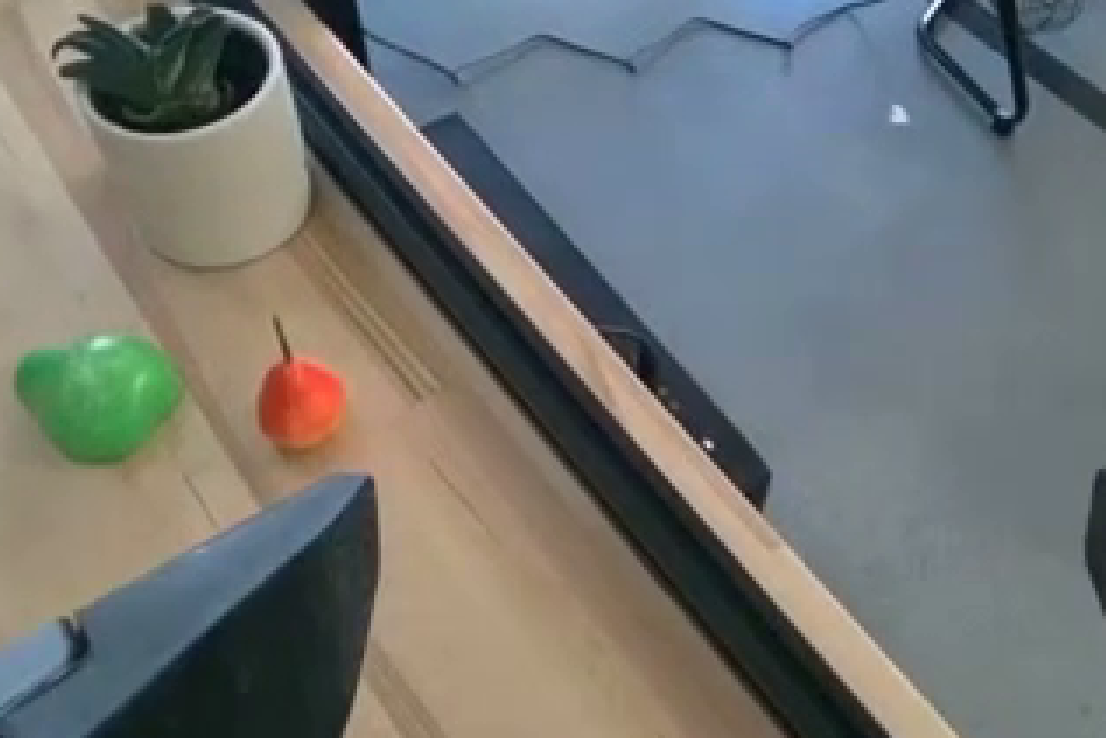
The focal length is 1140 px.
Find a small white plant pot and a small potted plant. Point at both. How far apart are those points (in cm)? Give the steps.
Small white plant pot: pixel (211, 187), depth ≈ 42.7 cm
Small potted plant: pixel (180, 71), depth ≈ 42.1 cm
Difference across the image ≈ 4.3 cm
Depth difference = 42.7 - 42.1 = 0.6 cm
Total distance = √(difference across the image² + depth difference²) = √(4.3² + 0.6²) = 4.3 cm
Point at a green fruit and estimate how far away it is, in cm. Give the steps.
Pixel: (103, 386)
Edges: (46, 428), (156, 348)
Size in pixels = √((156 - 46)² + (428 - 348)²) = 136 px
Physical size ≈ 4.6 cm
Distance = focal length × physical size / size in pixels = 1140 × 4.6 / 136 = 38.6 cm
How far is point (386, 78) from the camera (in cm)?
180.9
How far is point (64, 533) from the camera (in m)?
0.388
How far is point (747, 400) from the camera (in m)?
1.467
